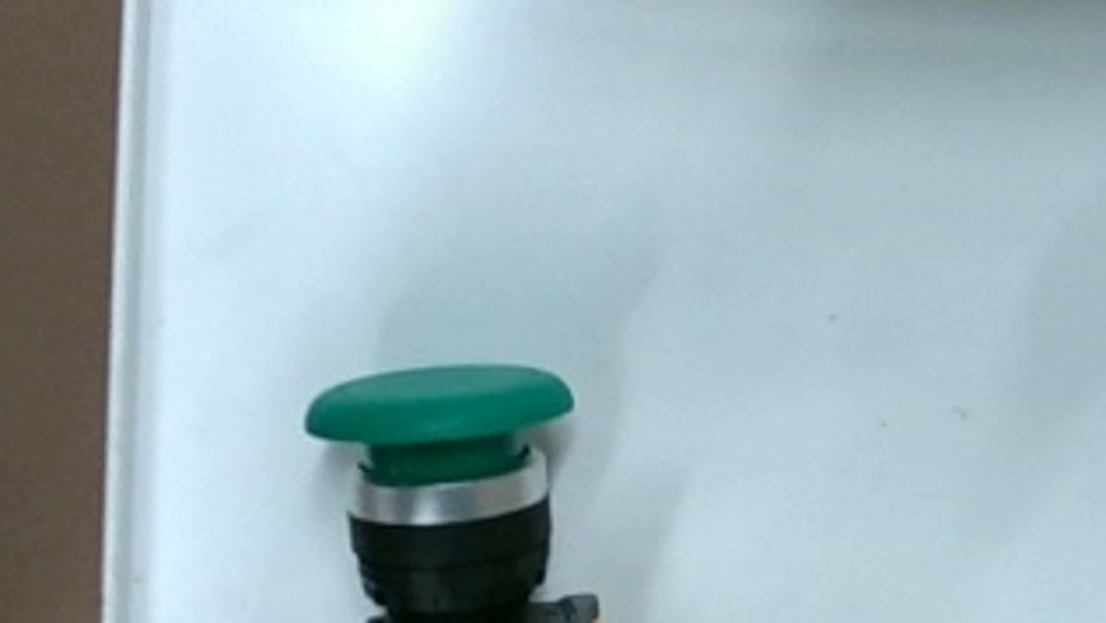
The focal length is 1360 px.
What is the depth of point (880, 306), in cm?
22.9
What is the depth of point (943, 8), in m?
0.226
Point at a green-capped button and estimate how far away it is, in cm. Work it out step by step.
Location: (432, 421)
Edge pixels: (317, 434), (561, 415)
Size in the image = √((561 - 317)² + (434 - 415)²) = 245 px
Real size ≈ 3.4 cm
Distance from the camera = focal length · real size / size in the image = 1360 · 3.4 / 245 = 18.9 cm
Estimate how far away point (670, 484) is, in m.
0.228
